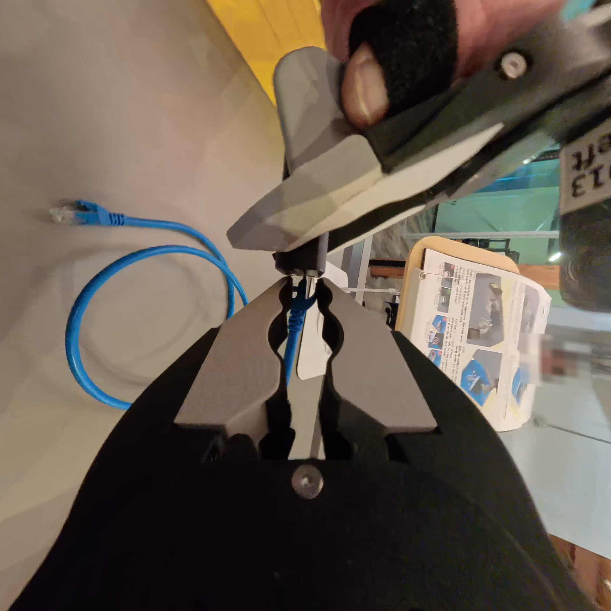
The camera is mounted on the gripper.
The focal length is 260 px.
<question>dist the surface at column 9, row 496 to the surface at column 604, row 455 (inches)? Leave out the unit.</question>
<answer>206.1</answer>
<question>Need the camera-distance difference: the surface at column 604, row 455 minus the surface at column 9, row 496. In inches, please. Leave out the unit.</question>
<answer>119.1</answer>
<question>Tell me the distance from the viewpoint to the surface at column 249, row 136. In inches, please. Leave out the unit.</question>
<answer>11.6</answer>
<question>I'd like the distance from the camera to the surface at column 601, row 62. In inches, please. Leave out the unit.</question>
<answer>2.6</answer>
